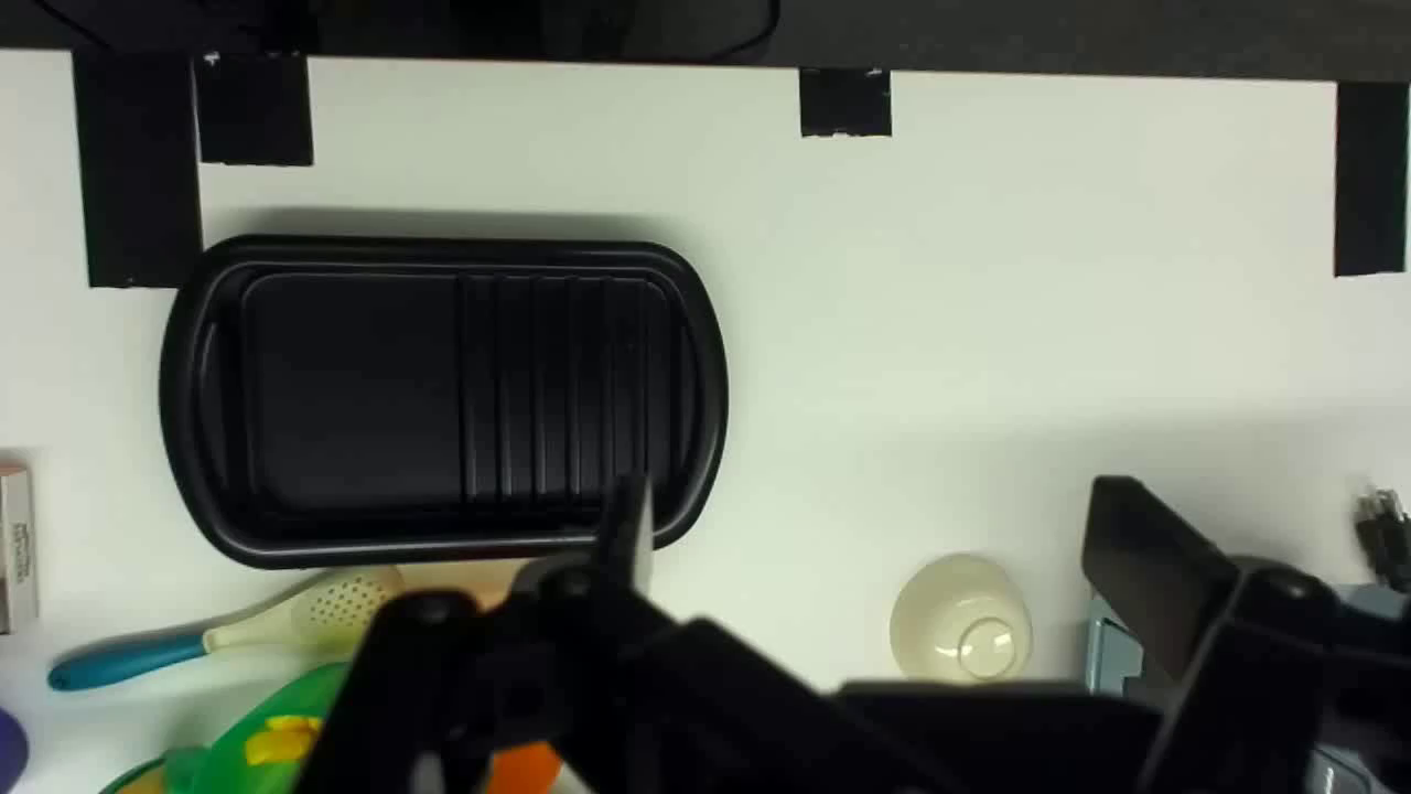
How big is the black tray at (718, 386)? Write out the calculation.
Physical size ≈ 25.8 cm
Opposite edges: (159, 402), (728, 402)
Apparent size = 728 - 159 = 569 px
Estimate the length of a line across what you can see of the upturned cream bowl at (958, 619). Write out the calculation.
Physical size ≈ 7.7 cm
Opposite edges: (889, 623), (1029, 613)
Apparent size = √((1029 - 889)² + (623 - 613)²) = 140 px
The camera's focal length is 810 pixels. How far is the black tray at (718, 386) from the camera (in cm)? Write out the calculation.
Depth = focal length × physical size / apparent size = 810 × 25.8 / 569 = 36.7 cm
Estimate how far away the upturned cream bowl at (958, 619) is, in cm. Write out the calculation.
Depth = focal length × physical size / apparent size = 810 × 7.7 / 140 = 44.5 cm
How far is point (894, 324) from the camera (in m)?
0.441
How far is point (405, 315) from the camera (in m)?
0.395
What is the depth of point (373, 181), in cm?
39.0
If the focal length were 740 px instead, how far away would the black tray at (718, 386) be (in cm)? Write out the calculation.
Depth = focal length × physical size / apparent size = 740 × 25.8 / 569 = 33.6 cm
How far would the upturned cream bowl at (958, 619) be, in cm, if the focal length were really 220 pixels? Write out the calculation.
Depth = focal length × physical size / apparent size = 220 × 7.7 / 140 = 12.1 cm
